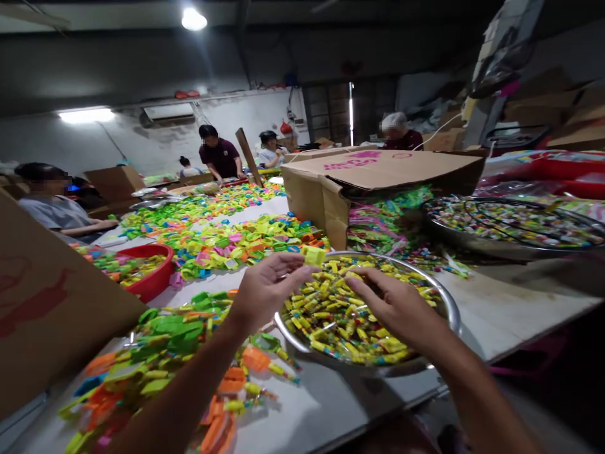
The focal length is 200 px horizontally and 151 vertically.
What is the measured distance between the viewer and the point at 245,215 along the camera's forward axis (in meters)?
1.25

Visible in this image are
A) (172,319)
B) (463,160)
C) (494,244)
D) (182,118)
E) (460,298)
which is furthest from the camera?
(182,118)

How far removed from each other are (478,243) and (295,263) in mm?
531

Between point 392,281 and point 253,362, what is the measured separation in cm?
33.9

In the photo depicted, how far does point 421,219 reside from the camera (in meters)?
0.70

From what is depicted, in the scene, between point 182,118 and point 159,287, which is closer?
point 159,287

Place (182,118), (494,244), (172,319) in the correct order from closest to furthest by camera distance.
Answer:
(172,319), (494,244), (182,118)

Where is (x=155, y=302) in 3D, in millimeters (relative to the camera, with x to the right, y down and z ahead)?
(-450, 307, 567)

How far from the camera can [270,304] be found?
0.23 metres

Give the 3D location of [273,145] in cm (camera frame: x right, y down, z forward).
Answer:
(-39.1, -141.3, 253.3)

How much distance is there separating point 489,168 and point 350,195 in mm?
733

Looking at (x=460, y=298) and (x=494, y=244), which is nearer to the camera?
(x=460, y=298)

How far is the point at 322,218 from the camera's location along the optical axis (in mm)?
739

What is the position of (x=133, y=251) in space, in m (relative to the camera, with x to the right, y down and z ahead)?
(-0.659, 0.127, 0.715)

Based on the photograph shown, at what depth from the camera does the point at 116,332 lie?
447 mm

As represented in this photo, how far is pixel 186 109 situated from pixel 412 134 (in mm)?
4132

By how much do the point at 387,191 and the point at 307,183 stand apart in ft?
1.07

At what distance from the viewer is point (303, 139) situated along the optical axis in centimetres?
520.2

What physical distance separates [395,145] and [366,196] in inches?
62.14

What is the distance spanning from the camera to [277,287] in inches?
9.48

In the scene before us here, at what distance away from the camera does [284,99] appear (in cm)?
441.5

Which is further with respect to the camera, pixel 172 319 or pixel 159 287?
pixel 159 287

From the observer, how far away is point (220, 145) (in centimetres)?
205.8
